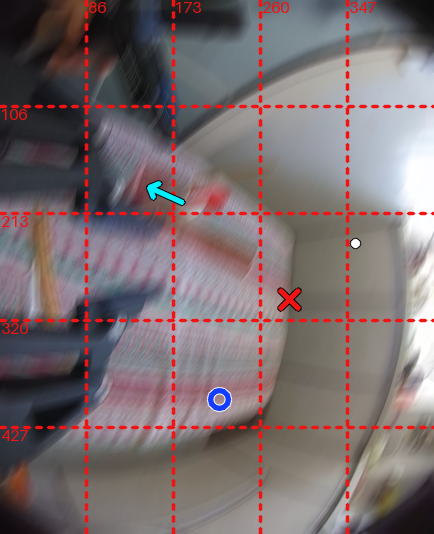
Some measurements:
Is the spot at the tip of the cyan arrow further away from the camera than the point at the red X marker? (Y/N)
N
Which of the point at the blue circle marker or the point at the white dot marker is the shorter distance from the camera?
The point at the blue circle marker is closer to the camera.
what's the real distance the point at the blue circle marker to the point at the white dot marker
My estimate is 97.9 cm.
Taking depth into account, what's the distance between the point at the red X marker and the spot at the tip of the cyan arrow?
About 104.4 cm, straight-line.
